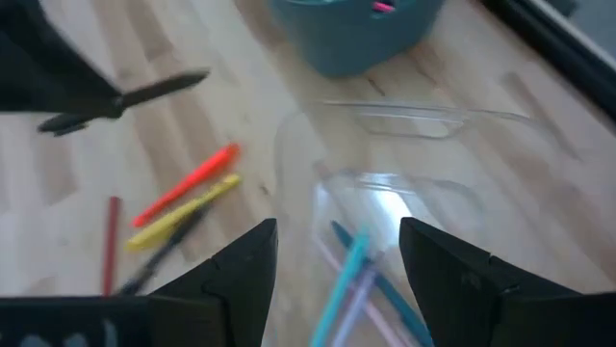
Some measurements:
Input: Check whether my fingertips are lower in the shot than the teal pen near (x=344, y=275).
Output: no
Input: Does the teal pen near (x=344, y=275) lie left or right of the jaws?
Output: right
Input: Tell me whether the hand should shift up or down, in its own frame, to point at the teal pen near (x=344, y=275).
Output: down
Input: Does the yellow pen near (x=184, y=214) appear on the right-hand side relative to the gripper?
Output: no
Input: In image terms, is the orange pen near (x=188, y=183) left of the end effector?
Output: yes
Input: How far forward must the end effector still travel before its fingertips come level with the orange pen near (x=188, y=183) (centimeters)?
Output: approx. 20.3 cm
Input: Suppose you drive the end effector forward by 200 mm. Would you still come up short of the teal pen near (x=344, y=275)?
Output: no
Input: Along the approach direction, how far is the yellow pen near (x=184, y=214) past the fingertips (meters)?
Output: approx. 0.183 m
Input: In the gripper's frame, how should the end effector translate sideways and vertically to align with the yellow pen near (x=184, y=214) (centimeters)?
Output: left 13.6 cm / down 9.1 cm
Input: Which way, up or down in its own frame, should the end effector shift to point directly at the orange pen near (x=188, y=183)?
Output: down
